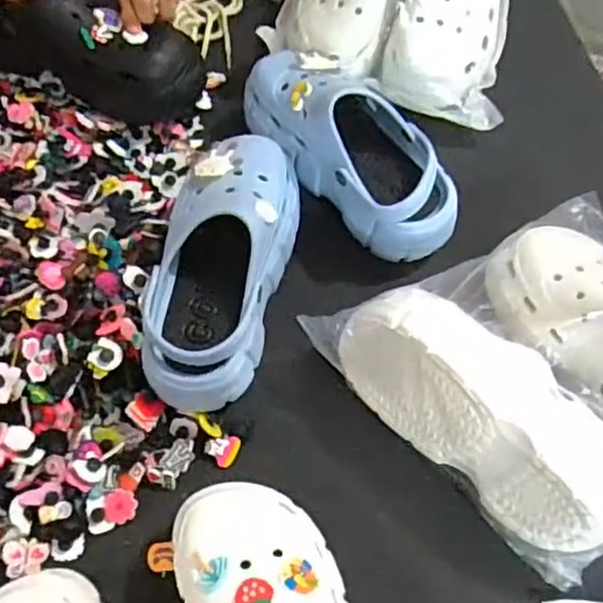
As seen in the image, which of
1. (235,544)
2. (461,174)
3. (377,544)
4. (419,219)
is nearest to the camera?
(235,544)

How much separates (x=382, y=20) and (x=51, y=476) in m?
0.566

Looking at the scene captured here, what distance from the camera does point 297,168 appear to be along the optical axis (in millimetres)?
659

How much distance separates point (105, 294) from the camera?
0.570 meters

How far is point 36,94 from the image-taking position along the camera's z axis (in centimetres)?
71.6

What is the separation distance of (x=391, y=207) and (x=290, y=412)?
0.208m

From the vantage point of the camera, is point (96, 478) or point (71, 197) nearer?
point (96, 478)

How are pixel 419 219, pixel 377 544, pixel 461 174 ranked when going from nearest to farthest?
pixel 377 544 → pixel 419 219 → pixel 461 174

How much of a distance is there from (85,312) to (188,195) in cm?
13.8

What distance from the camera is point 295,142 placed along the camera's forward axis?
25.54 inches

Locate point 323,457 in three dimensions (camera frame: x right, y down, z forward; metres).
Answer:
(0.018, 0.133, 0.556)

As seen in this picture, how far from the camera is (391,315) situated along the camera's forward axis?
1.695 feet

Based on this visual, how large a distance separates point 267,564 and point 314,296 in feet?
0.817

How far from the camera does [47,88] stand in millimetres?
727

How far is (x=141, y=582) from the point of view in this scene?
51.9 centimetres

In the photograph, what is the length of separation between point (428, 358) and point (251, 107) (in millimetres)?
344

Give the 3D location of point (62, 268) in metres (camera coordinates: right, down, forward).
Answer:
(-0.208, -0.029, 0.569)

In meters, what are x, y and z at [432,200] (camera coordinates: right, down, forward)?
(0.124, -0.095, 0.617)

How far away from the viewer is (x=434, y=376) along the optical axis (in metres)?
0.497

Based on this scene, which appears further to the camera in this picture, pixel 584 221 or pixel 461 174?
pixel 461 174

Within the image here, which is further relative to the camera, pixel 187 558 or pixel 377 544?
pixel 377 544

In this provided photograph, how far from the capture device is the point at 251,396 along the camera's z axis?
0.578 metres

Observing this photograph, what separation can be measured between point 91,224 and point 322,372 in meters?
0.250
